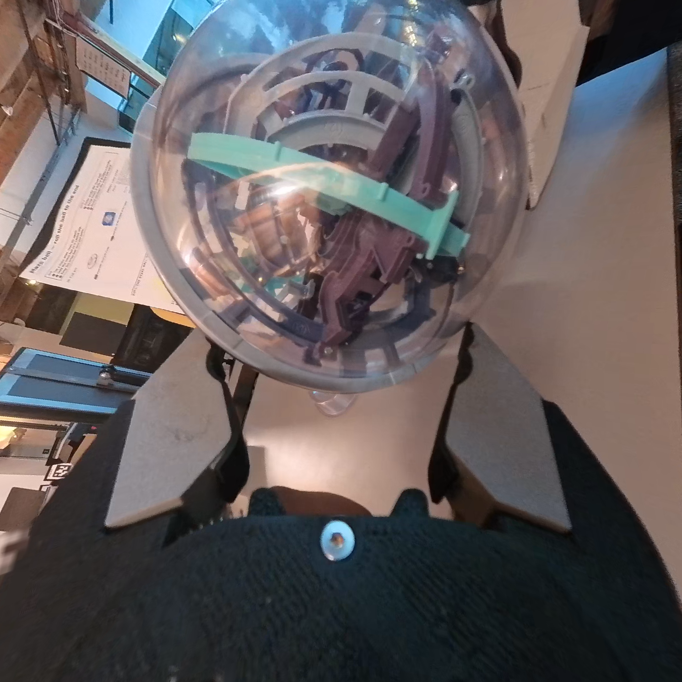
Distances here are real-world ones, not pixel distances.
| distance the point at (280, 194) to the point at (75, 389) | 781 millimetres |
| the point at (75, 389) observed depth | 612 millimetres |
| depth gap the point at (99, 402) vs the point at (280, 194) | 533 millimetres |
| point-to-point distance the point at (407, 421)–the point at (11, 366) | 798 millimetres |
